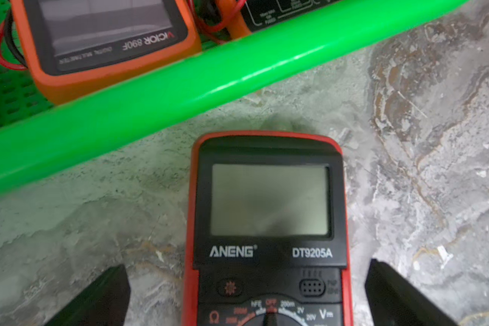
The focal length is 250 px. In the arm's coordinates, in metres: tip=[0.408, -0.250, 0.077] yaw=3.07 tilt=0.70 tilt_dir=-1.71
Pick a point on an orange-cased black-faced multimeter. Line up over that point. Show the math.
Orange-cased black-faced multimeter: pixel (267, 292)
Going straight down, the gripper lands at: (244, 255)
Offset right in the picture ≈ 0.011 m
Offset up in the picture ≈ -0.015 m
Picture right, in the arm's axes = (cos(yaw), sin(yaw)) = (cos(3.07), sin(3.07)) = (-0.997, 0.072)
Picture up, in the arm's axes = (-sin(yaw), cos(yaw)) = (-0.072, -0.997)
Move = offset right × picture right + offset up × picture up = 0.011 × (-0.997, 0.072) + (-0.015) × (-0.072, -0.997) = (-0.010, 0.016) m
New position = tip + move = (0.408, -0.250) + (-0.010, 0.016) = (0.398, -0.234) m
Length of the move = √((-0.010)² + 0.016²) = 0.019 m
Already lined up (within 0.02 m)? 0.019 < 0.02, so yes
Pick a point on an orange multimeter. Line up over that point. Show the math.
Orange multimeter: pixel (103, 17)
Going straight down, the gripper lands at: (244, 255)
Offset right in the picture ≈ -0.068 m
Offset up in the picture ≈ 0.104 m
Picture right, in the arm's axes = (cos(yaw), sin(yaw)) = (cos(3.07), sin(3.07)) = (-0.997, 0.072)
Picture up, in the arm's axes = (-sin(yaw), cos(yaw)) = (-0.072, -0.997)
Move = offset right × picture right + offset up × picture up = -0.068 × (-0.997, 0.072) + 0.104 × (-0.072, -0.997) = (0.060, -0.109) m
New position = tip + move = (0.408, -0.250) + (0.060, -0.109) = (0.468, -0.359) m
Length of the move = √(0.060² + (-0.109)²) = 0.124 m
Already lined up (within 0.02 m)? 0.124 ≥ 0.02, so no
